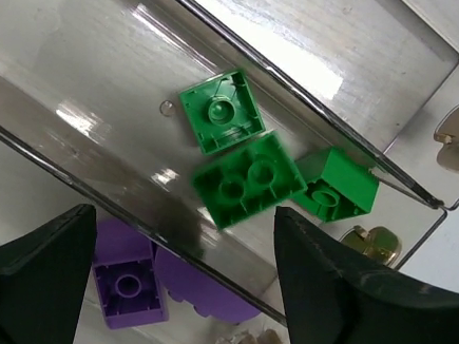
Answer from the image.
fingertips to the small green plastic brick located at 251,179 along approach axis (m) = 0.034
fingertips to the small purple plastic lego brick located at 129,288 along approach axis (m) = 0.006
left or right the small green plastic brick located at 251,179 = right
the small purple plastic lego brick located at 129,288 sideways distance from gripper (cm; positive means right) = -3.0
